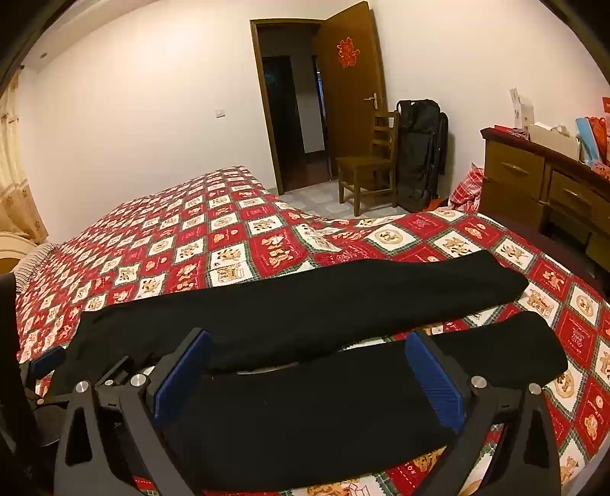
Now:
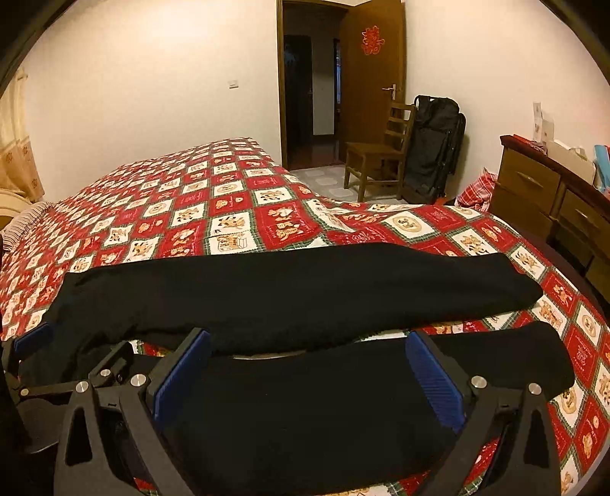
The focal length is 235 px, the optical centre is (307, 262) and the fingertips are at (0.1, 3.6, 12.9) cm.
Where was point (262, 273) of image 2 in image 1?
[258, 299]
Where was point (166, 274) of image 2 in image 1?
[173, 305]
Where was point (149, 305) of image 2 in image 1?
[160, 335]
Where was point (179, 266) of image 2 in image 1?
[185, 299]
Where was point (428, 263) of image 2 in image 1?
[410, 272]
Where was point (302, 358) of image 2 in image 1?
[296, 368]
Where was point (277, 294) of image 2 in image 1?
[272, 316]
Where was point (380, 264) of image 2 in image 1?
[362, 279]
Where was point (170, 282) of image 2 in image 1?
[178, 313]
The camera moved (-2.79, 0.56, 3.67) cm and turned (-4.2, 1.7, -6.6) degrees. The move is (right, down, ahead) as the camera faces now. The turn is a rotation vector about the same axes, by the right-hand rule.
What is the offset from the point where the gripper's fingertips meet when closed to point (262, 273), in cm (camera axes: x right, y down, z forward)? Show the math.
Same point in image 1: (258, 299)
Lens distortion: too large to triangulate
Depth ≈ 29.0 cm
Right of the camera = (x - centre x) · depth / focal length = (262 - 307) · 29.0 / 235 = -5.6 cm
Down from the camera = (y - centre y) · depth / focal length = (273 - 262) · 29.0 / 235 = 1.4 cm
From the fingertips = (right, down, depth) - fingertips = (-5.6, 1.4, 29.0) - (0.1, 3.6, 12.9) = (-5.7, -2.2, 16.1) cm
Would closing now pinch that exact spot? no
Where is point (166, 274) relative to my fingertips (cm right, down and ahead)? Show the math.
Same point in image 1: (173, 305)
Lens distortion: too large to triangulate
Depth ≈ 29.6 cm
Right of the camera ≈ -20.4 cm
Down from the camera ≈ 1.7 cm
From the fingertips = (right, down, depth) - fingertips = (-20.4, 1.7, 29.6) - (0.1, 3.6, 12.9) = (-20.5, -1.9, 16.7) cm
Would closing now pinch that exact spot? no
